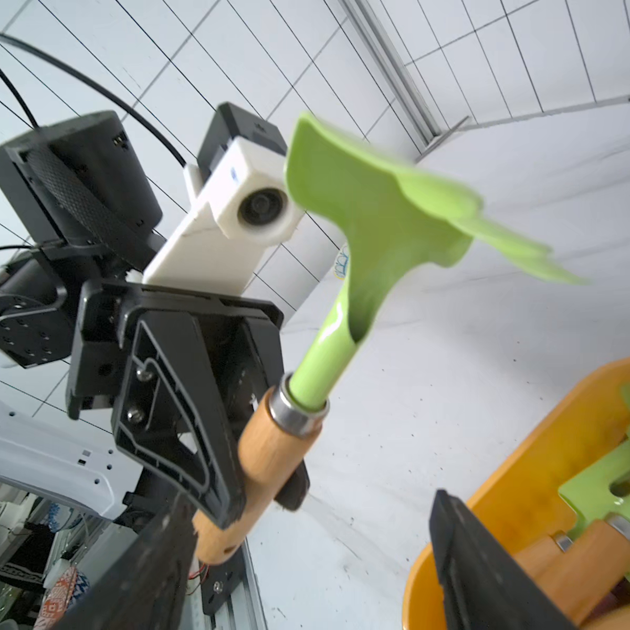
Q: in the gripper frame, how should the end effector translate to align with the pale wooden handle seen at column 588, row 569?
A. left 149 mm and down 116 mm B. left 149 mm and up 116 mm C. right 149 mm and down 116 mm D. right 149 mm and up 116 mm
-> C
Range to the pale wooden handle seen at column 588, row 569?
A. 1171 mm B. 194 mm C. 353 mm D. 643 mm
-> B
